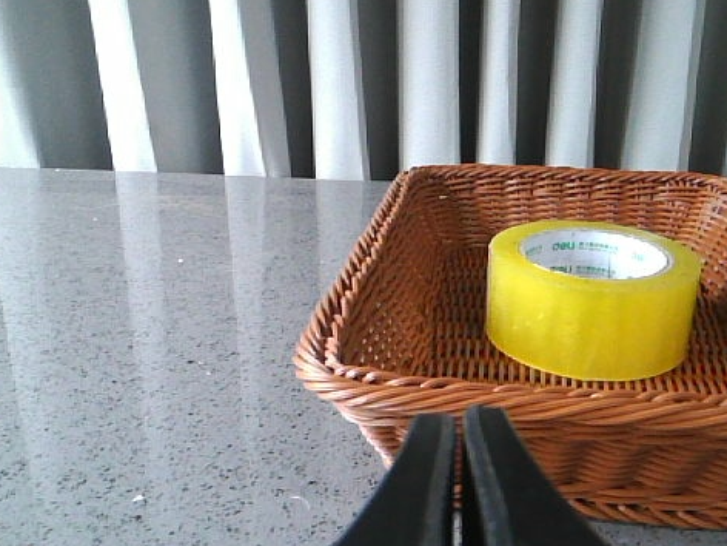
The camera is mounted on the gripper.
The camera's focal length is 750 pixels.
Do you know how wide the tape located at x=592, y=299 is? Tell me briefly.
For the tape located at x=592, y=299, the width is 10.4 cm.
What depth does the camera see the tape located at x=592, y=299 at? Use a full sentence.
The scene depth at the tape located at x=592, y=299 is 36.0 cm.
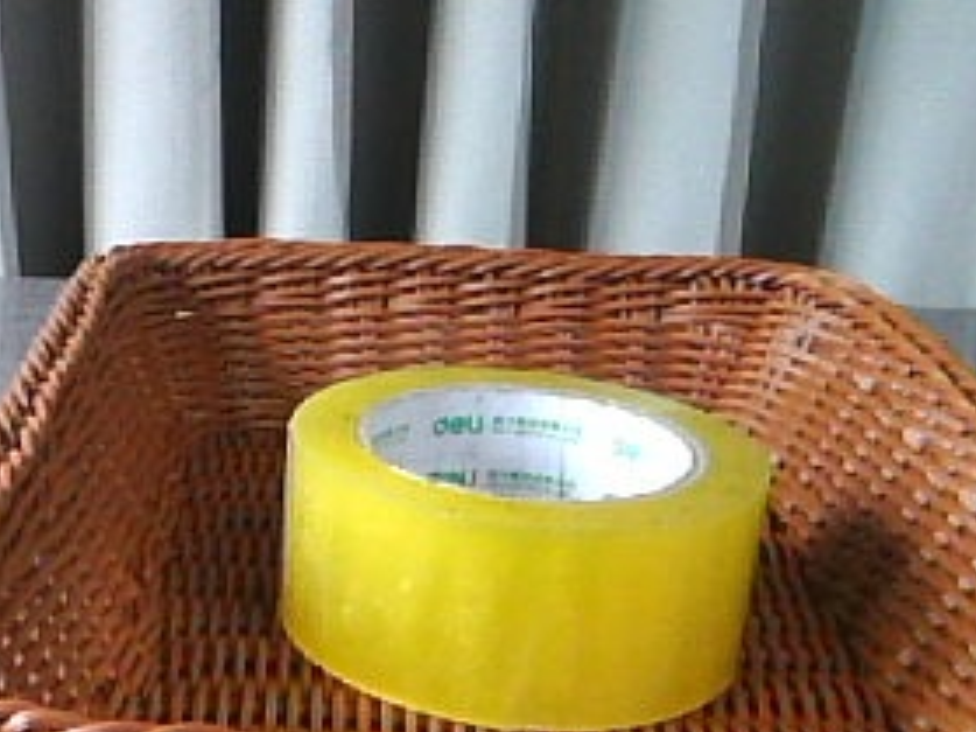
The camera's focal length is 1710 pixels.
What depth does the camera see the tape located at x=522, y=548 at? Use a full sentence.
The scene depth at the tape located at x=522, y=548 is 35.9 cm.
